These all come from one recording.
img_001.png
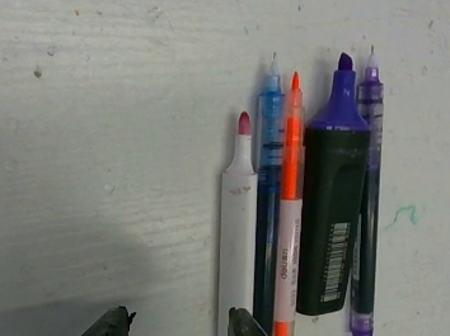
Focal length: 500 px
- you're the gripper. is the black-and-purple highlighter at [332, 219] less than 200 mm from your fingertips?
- Yes.
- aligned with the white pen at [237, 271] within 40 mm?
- Yes.
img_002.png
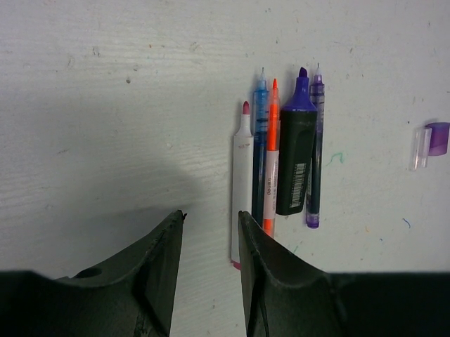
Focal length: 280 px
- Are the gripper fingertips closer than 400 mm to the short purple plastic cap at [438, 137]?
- Yes.
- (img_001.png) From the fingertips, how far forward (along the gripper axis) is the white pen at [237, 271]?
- 29 mm.
